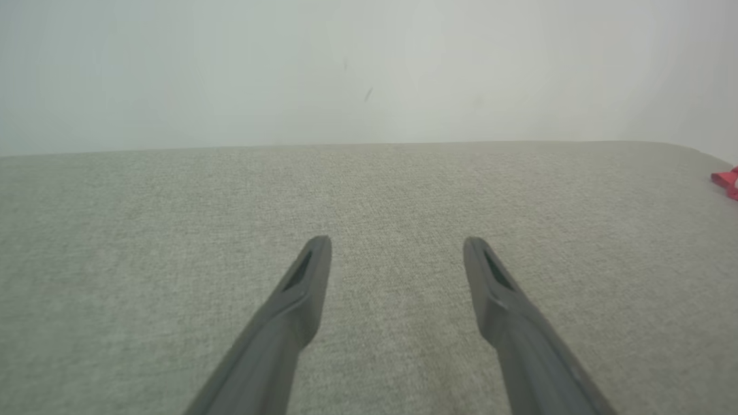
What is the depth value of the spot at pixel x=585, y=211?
around 21.3 cm
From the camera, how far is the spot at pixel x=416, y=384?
around 10.0 cm
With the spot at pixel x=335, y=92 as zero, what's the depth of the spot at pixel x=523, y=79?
around 7.9 cm
